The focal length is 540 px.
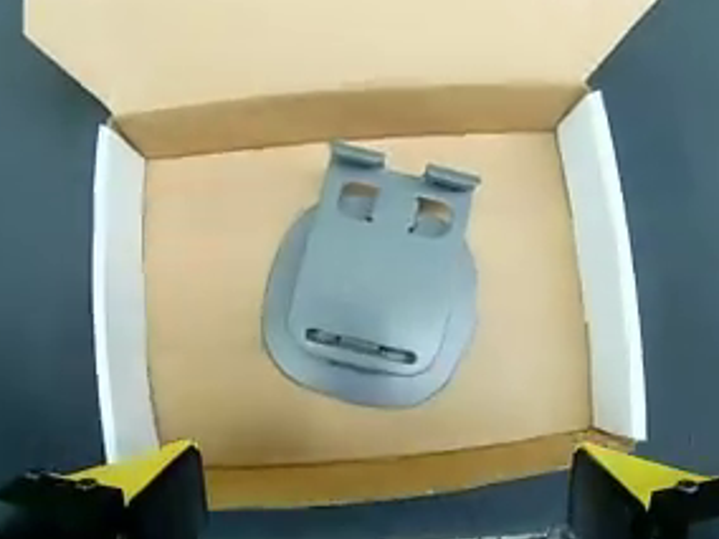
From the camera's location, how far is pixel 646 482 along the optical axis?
0.257 ft

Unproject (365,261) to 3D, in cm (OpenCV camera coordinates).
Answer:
(0.2, -0.3, 19.7)

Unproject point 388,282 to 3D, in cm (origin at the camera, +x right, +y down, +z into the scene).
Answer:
(1.1, 0.5, 19.7)

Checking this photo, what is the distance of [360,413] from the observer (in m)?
0.21

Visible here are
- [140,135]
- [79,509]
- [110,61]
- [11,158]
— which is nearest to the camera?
[79,509]

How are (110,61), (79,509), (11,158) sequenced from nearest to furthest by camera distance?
(79,509) < (110,61) < (11,158)

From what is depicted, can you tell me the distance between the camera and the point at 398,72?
186 millimetres

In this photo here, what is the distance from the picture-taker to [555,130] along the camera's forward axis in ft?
0.73

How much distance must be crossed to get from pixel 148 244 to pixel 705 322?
0.26 metres

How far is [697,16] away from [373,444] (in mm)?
289

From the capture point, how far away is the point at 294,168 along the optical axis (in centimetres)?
22.1

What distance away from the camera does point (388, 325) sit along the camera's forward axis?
19.5cm

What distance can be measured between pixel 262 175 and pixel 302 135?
0.02 meters

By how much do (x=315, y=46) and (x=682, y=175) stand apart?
0.18 meters

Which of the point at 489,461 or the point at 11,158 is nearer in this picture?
the point at 489,461

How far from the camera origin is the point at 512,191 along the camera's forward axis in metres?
0.22

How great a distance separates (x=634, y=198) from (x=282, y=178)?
0.16 metres

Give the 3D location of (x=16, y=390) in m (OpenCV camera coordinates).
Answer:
(-0.163, 0.058, 0.211)

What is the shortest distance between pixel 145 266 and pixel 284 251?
0.205ft

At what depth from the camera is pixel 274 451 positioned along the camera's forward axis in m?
0.21

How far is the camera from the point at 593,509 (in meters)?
0.09

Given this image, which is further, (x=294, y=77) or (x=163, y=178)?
(x=163, y=178)

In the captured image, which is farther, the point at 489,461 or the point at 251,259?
the point at 251,259
